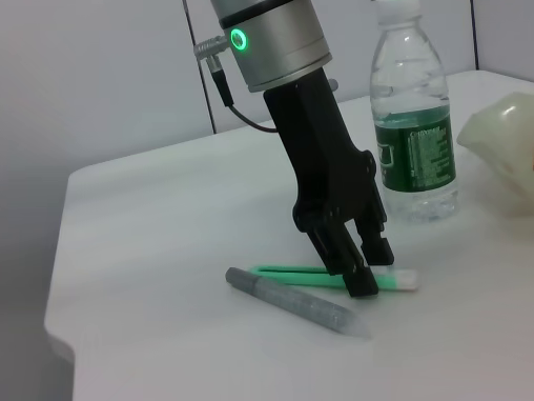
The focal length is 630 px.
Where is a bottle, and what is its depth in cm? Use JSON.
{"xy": [409, 87], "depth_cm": 47.8}
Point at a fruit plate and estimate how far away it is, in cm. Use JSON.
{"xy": [502, 133], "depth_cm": 56.7}
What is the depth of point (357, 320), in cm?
39.6
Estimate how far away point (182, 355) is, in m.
0.400
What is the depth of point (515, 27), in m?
0.834
